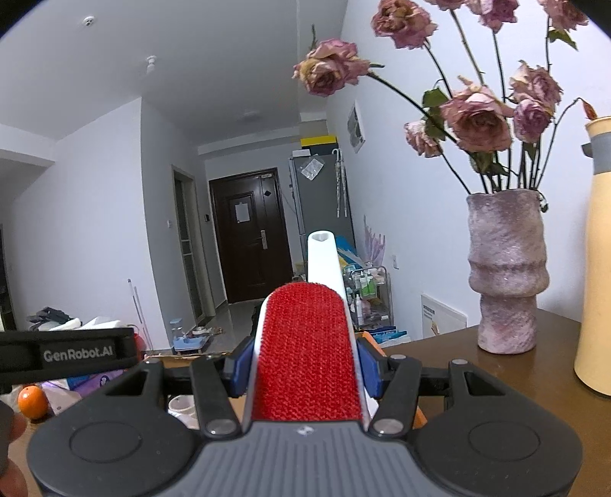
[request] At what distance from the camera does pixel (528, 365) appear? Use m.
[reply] about 0.293 m
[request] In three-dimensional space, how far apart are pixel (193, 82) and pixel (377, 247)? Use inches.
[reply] about 96.7 in
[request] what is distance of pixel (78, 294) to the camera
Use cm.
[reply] about 233.4 cm
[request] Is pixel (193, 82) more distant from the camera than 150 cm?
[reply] yes
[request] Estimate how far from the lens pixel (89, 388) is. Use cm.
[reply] about 30.6 cm
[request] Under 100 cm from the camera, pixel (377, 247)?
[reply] no
